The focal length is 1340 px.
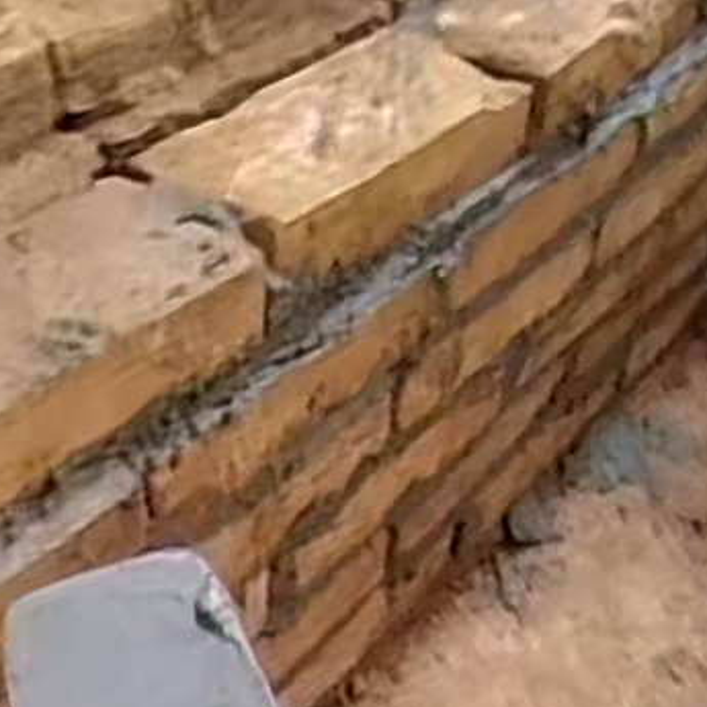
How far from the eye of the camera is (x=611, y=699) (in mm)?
961

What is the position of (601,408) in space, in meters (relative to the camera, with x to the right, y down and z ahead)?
(0.220, 0.049, 1.193)

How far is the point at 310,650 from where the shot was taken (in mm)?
873

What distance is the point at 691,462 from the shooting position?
45.68 inches

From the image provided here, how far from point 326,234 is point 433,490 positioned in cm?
29.6

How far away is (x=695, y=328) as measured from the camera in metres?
1.341

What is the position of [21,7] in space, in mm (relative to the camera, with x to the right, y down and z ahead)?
(-167, -175, 678)

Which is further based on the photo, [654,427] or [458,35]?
[654,427]

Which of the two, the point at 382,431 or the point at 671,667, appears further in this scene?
the point at 671,667

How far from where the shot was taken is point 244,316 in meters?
0.660

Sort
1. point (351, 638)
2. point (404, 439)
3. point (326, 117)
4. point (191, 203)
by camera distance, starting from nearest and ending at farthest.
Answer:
point (191, 203) → point (326, 117) → point (404, 439) → point (351, 638)

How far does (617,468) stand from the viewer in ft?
3.762

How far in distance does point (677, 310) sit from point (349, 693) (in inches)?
21.48

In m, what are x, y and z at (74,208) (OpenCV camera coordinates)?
(-0.139, -0.073, 0.671)

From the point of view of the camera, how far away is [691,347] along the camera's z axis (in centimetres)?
130.6

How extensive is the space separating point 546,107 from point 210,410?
0.318 metres

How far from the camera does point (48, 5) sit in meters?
0.688

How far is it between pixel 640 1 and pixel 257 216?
39.4 centimetres

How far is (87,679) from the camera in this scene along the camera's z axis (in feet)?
1.143

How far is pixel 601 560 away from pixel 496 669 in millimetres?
157

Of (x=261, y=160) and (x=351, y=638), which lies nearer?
(x=261, y=160)

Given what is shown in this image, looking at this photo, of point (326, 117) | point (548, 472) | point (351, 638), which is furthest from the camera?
point (548, 472)

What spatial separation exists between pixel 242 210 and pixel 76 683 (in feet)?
1.211
